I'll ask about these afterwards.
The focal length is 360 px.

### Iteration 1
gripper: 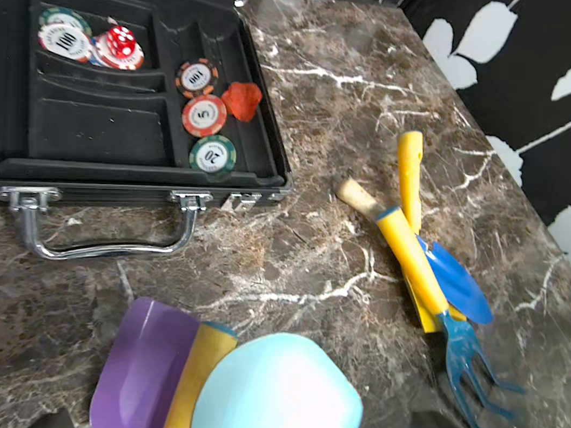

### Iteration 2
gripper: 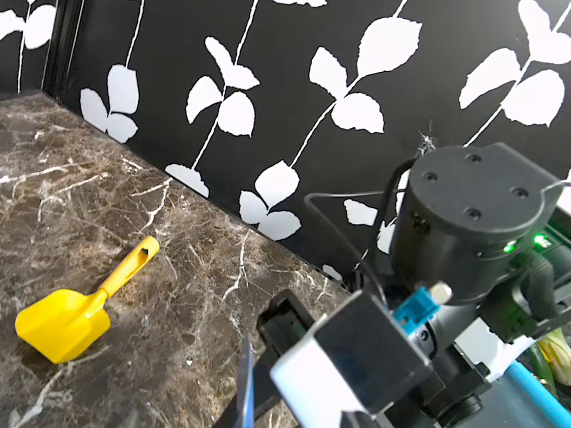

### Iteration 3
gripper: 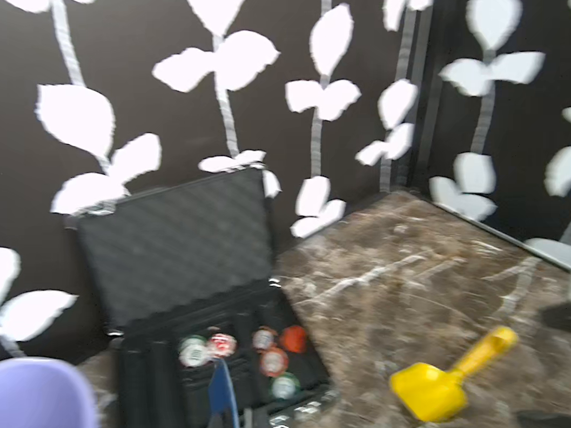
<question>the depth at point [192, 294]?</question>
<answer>23.7 inches</answer>
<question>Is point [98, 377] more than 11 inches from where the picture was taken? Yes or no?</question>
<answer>yes</answer>
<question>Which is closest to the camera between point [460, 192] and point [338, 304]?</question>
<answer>point [338, 304]</answer>
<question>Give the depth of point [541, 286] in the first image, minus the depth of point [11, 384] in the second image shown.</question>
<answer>9.6 inches</answer>
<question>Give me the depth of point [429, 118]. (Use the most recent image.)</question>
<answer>35.5 inches</answer>
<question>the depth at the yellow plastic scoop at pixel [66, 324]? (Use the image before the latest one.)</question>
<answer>13.2 inches</answer>
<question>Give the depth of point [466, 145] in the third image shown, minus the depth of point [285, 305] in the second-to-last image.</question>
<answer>25.5 inches</answer>
